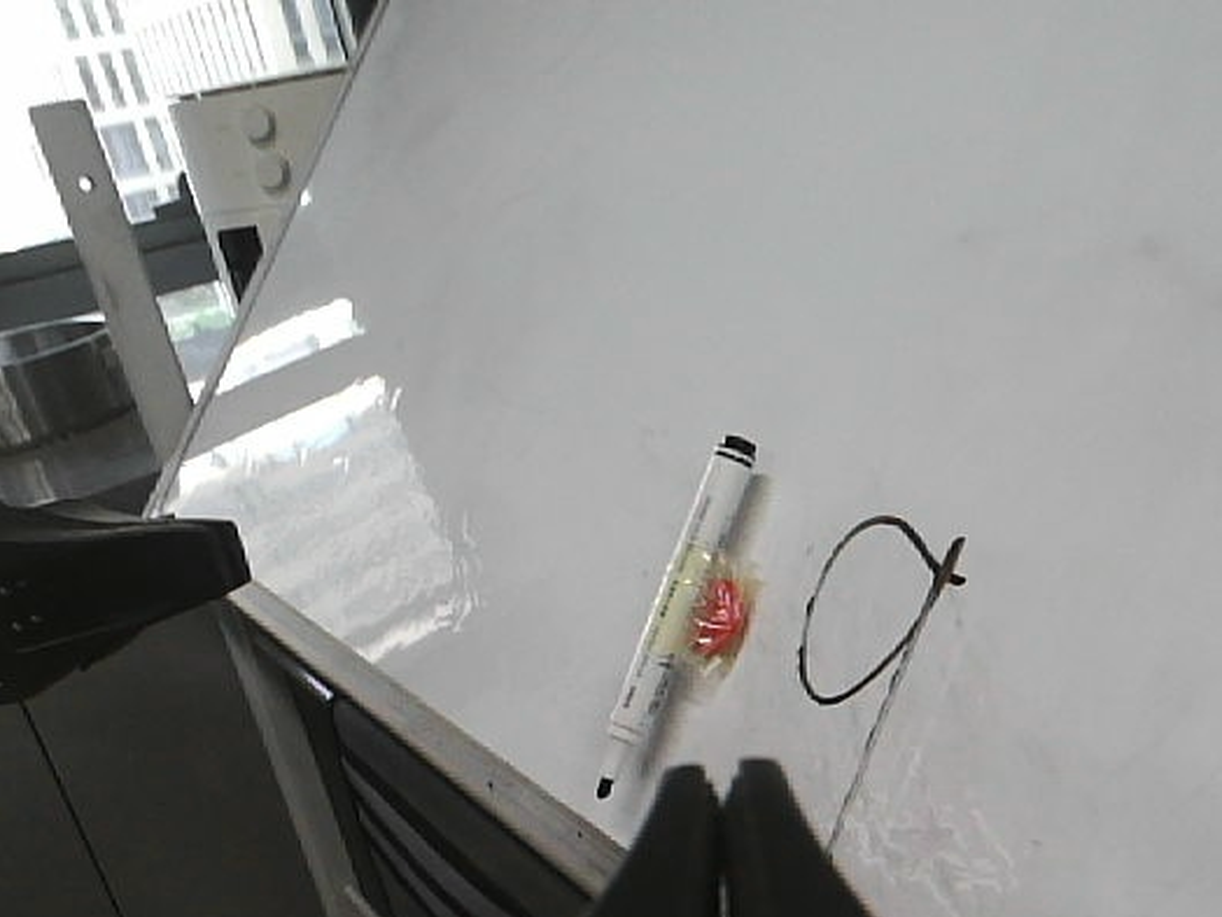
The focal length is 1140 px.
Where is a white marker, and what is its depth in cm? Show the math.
Location: (719, 495)
Opposite edges: (604, 795), (741, 438)
Size in the image = √((741 - 604)² + (795 - 438)²) = 382 px
Real size ≈ 13.7 cm
Depth = focal length · real size / size in the image = 1140 · 13.7 / 382 = 40.9 cm
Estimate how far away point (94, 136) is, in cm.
79.8
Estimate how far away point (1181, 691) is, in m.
0.296
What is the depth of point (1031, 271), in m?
0.376
